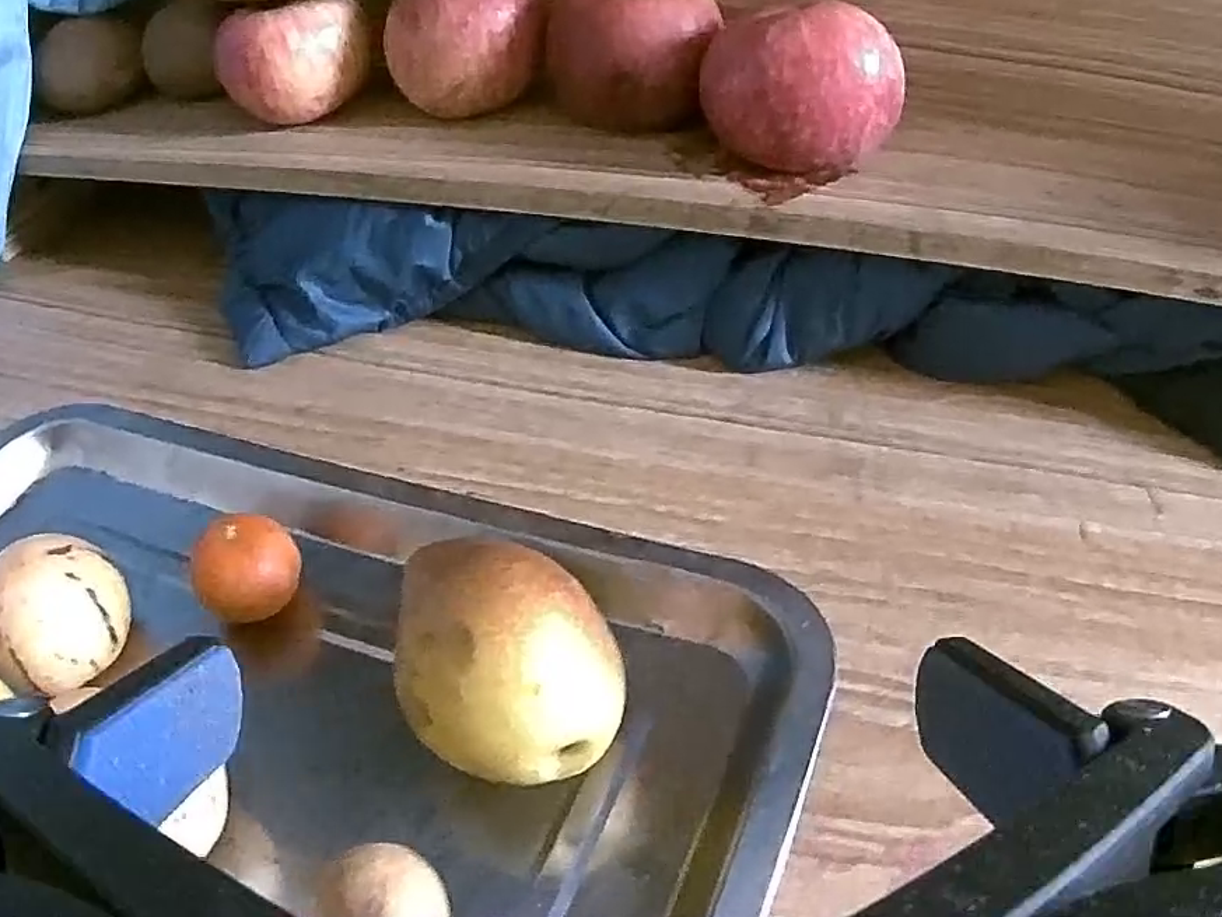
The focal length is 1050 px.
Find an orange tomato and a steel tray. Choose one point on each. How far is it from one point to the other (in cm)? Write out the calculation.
Orange tomato: pixel (242, 557), depth ≈ 28.6 cm
Steel tray: pixel (678, 829), depth ≈ 23.4 cm
Difference across the image ≈ 13.3 cm
Depth difference = 28.6 − 23.4 = 5.2 cm
Total distance = √(difference across the image² + depth difference²) = √(13.3² + 5.2²) = 14.3 cm
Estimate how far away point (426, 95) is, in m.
0.399
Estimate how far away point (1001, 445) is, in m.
0.335
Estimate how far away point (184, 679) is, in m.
0.106
